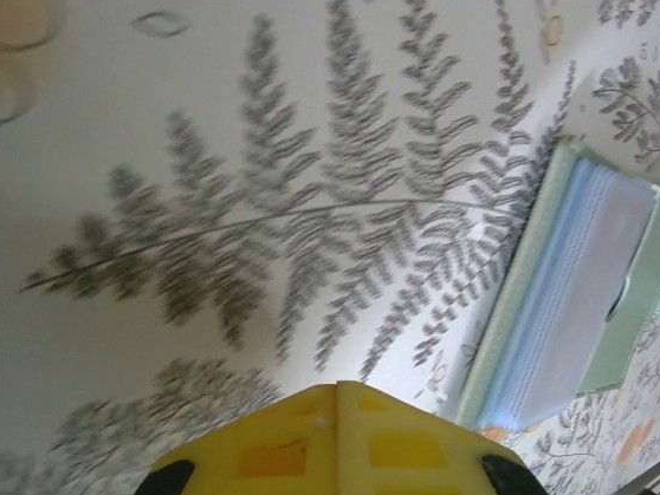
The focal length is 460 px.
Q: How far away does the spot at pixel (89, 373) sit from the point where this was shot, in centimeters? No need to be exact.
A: 8 centimeters
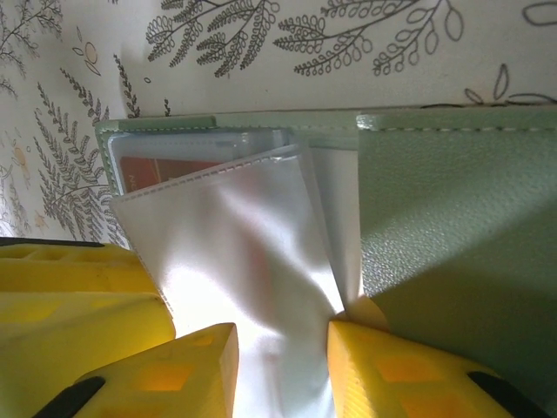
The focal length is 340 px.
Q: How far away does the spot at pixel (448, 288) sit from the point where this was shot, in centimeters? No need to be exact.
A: 7 centimeters
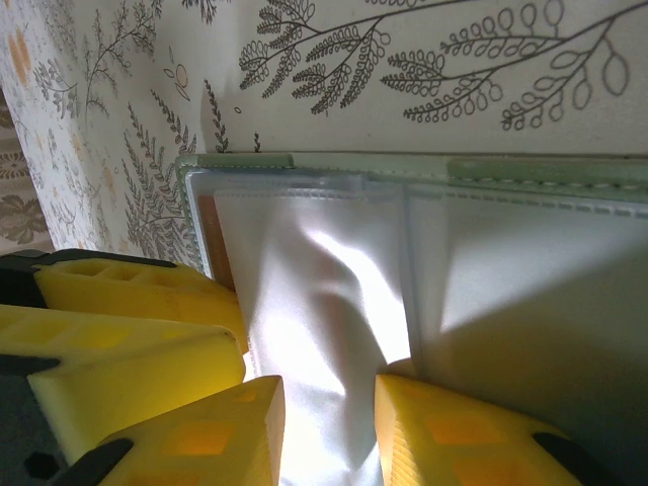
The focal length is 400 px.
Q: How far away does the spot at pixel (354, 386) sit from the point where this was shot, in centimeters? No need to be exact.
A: 10 centimeters
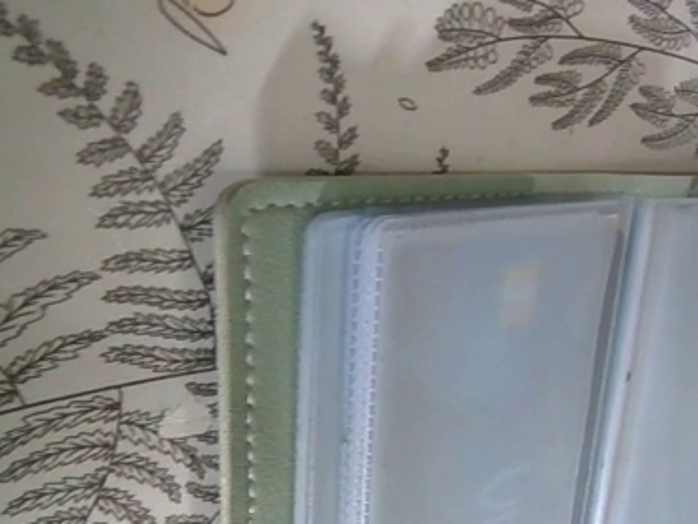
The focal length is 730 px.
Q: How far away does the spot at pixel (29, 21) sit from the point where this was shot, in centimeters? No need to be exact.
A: 9 centimeters
